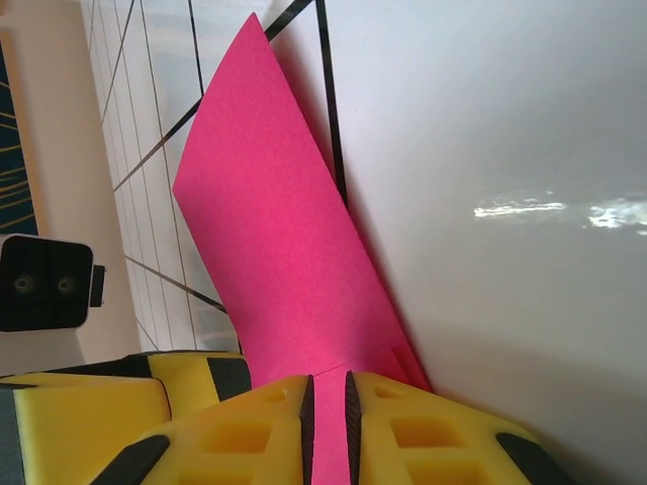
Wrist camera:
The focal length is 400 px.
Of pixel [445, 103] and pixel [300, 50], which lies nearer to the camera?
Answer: pixel [445, 103]
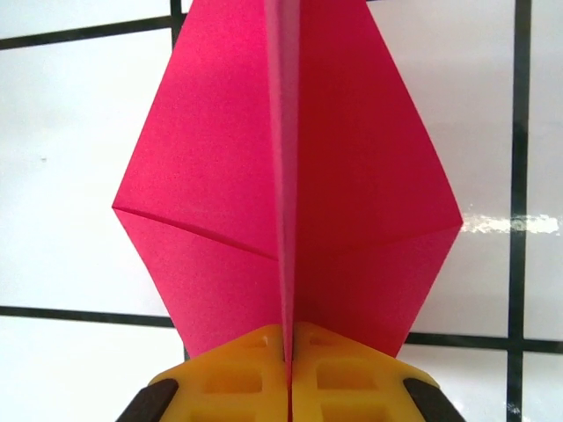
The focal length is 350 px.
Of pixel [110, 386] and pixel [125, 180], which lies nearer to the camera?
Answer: pixel [125, 180]
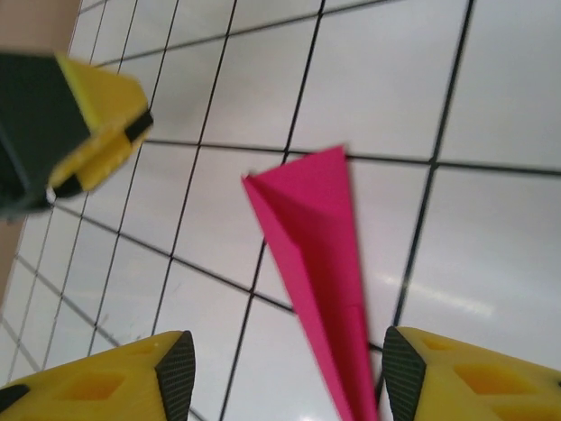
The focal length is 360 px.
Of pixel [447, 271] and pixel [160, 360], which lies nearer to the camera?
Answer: pixel [160, 360]
